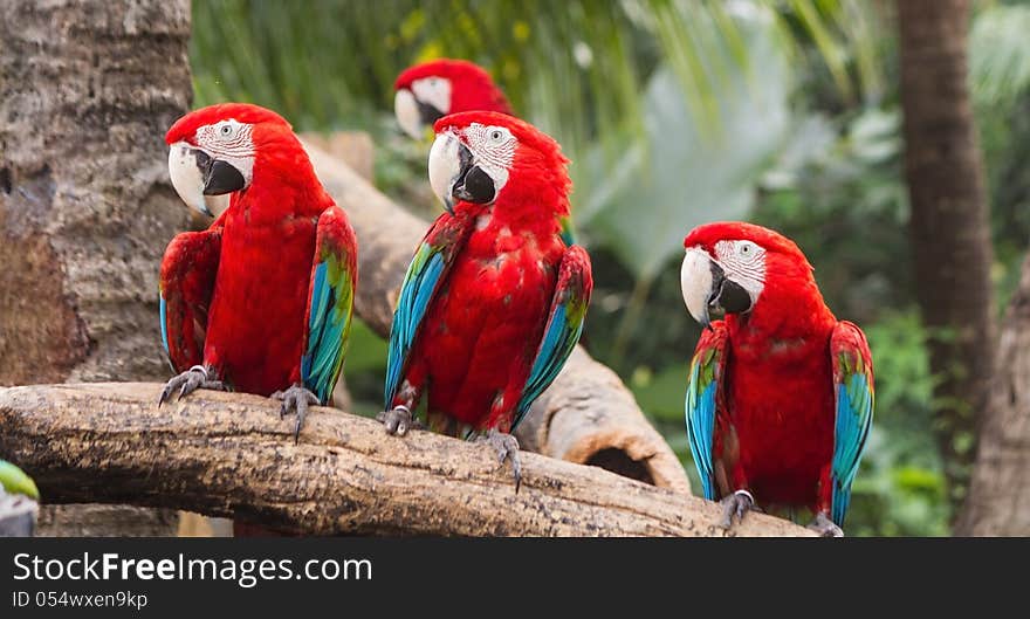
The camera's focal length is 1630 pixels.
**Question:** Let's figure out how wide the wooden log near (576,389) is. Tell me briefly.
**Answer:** roughly 0.12 metres

